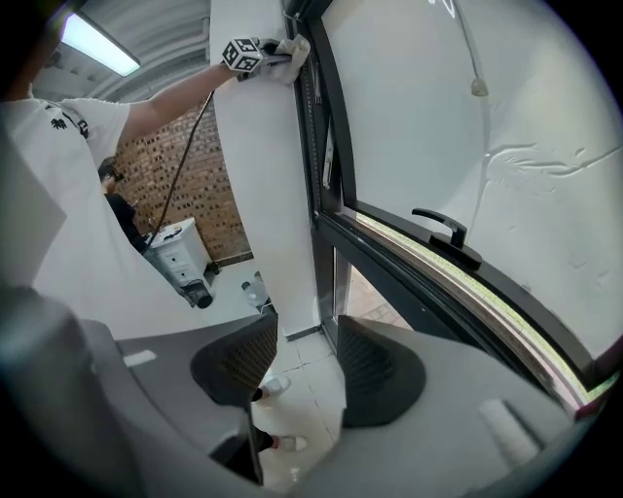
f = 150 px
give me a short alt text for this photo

a person in a white t-shirt holds a gloved hand against a dark window frame, seen from a gripper's camera.

Along the camera's optical axis, how much farther is the point at (175, 256) than point (421, 279), in meters? Tell me briefly.

The point at (175, 256) is 0.946 m farther back.

Please compute the straight-line distance between point (201, 162) and the point at (175, 256). Report lengths in meters. Tell me briefly.

About 0.976 m, straight-line.

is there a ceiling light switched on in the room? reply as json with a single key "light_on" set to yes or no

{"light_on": "yes"}

Camera-to-point (336, 189) range, in meters? Tell me briefly.

Estimated at 0.492 m.

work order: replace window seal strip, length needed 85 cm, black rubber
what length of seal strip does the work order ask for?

85 cm

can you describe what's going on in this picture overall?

it's a fisheye view from a gripper inside a room, with its two dark ridged jaws at the bottom. on the left someone in a white t-shirt reaches a gloved hand up to a dark window frame, and an opened window pane with a black handle fills the right side. farther back there's a brick wall, a white drawer unit and another person in dark clothes.

What's the distance from my viewpoint to point (305, 195), in meters? Tell me briefly.

Around 0.533 m.

